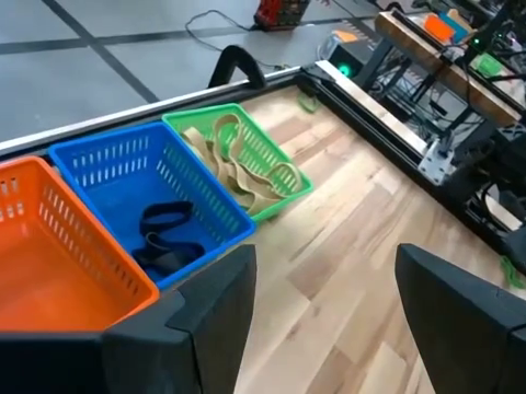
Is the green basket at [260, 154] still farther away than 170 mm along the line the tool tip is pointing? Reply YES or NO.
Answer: YES
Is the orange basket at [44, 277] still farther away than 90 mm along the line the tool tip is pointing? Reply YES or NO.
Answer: YES
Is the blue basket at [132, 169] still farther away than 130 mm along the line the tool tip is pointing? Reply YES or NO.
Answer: YES
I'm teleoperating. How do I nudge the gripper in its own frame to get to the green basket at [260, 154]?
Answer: 59 mm to the left / 44 mm down / 343 mm forward
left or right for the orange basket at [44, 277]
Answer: Left
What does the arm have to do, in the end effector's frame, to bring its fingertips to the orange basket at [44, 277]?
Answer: 209 mm to the left / 96 mm down / 140 mm forward
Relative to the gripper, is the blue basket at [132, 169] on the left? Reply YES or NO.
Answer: YES
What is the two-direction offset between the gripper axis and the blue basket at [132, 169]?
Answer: 183 mm to the left / 40 mm down
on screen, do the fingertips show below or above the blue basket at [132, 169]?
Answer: Below
